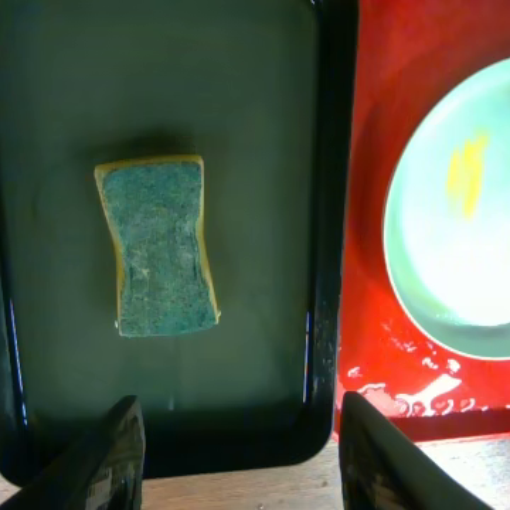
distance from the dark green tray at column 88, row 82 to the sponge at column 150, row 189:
2.6 in
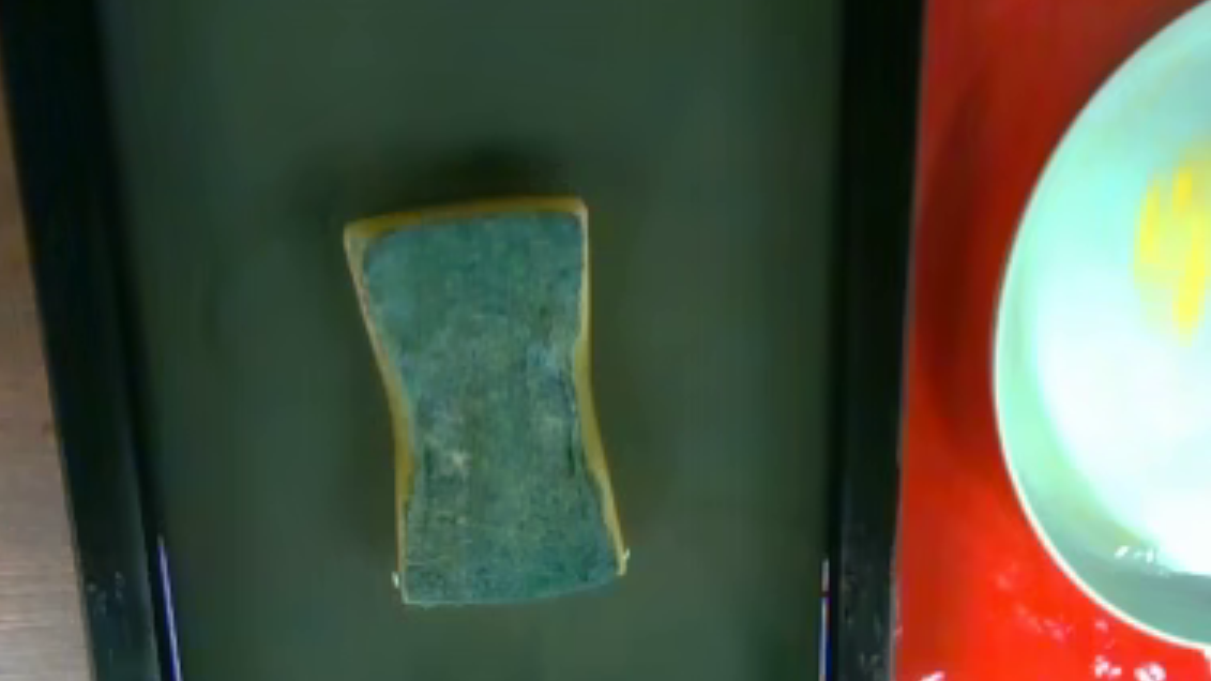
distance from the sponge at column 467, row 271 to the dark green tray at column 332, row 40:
2.6 in
